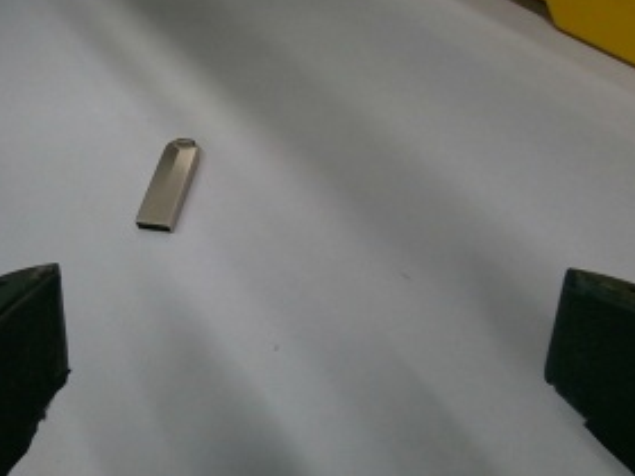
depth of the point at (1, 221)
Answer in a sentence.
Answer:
The camera is 16.2 centimeters from the point at (1, 221).
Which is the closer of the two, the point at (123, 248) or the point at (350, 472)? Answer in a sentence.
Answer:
That would be the point at (350, 472).
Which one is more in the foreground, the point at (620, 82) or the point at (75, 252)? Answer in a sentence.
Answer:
The closer one is the point at (75, 252).
